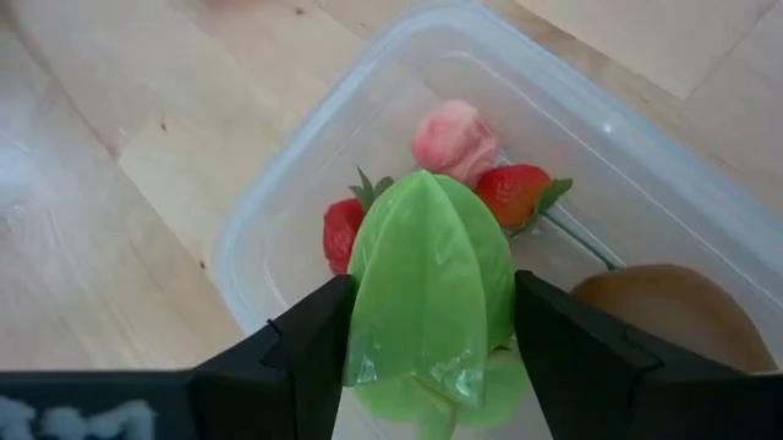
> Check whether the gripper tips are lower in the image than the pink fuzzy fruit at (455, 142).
Yes.
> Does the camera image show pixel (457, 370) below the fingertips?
Yes.
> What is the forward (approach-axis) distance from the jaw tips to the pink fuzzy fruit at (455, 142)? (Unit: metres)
0.050 metres.
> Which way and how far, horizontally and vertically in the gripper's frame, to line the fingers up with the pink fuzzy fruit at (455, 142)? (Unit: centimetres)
1.3 centimetres to the right / 3.2 centimetres up.
